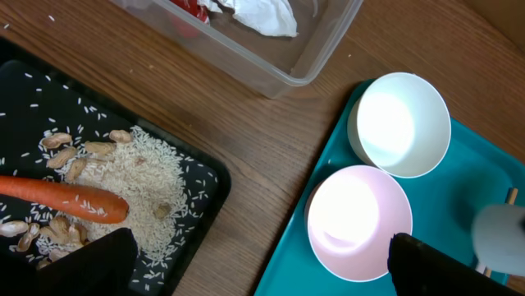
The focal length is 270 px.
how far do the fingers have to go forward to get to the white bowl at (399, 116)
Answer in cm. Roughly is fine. 26 cm.
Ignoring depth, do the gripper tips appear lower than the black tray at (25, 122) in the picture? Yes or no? Yes.
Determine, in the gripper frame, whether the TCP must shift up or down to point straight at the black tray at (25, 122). Down.
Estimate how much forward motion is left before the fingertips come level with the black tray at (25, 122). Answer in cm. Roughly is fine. 18 cm.
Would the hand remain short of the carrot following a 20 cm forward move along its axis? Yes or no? No.
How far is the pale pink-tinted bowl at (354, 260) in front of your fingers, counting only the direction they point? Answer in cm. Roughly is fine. 15 cm.
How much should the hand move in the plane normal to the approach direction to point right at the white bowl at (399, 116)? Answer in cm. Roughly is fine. Right 18 cm, down 4 cm.
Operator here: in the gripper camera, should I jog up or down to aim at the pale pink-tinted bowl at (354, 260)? Down.
